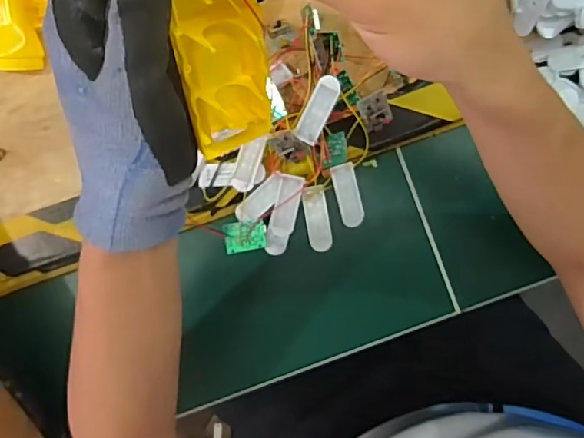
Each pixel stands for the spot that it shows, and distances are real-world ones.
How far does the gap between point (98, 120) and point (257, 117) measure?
91 mm

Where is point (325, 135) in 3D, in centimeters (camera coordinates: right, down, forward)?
(2.9, -7.2, 43.0)

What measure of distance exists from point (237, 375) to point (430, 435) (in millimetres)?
179

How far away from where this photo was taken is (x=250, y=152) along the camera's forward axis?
1.420 feet

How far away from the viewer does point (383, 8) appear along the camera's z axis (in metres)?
0.186

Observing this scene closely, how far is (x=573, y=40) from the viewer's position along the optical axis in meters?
0.410

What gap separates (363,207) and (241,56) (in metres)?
0.230

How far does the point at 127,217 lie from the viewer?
0.250 m

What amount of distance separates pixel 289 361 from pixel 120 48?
1.086 ft

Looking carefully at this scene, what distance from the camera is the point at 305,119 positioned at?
41.7cm

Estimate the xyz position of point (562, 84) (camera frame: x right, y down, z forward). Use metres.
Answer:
(0.239, -0.119, 0.415)

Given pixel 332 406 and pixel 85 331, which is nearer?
pixel 85 331

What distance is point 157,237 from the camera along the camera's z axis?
0.275 m

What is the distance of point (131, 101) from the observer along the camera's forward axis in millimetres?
203

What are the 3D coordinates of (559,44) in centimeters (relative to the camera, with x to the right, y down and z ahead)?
(23.5, -15.3, 41.1)

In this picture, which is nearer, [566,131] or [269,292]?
[566,131]

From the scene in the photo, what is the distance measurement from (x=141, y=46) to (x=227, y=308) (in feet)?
1.003

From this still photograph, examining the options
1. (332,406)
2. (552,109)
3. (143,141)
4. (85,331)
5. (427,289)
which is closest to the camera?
(143,141)

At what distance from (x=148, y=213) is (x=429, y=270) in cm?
28.1

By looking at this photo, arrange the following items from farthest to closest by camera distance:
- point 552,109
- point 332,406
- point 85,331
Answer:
point 332,406 > point 85,331 > point 552,109

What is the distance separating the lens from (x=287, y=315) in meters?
0.460

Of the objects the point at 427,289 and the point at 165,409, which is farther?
the point at 427,289

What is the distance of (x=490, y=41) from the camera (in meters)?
0.199
